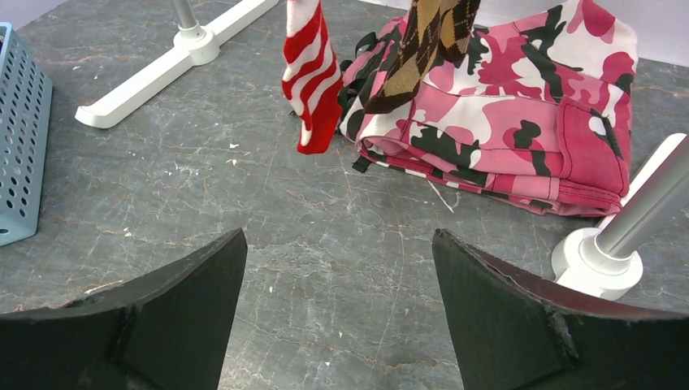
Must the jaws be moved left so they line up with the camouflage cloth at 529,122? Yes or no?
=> No
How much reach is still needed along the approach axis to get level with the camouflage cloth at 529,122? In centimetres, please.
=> Projected onto the approach axis, the distance from the fingertips to the camouflage cloth at 529,122 comes to 20.0 centimetres.
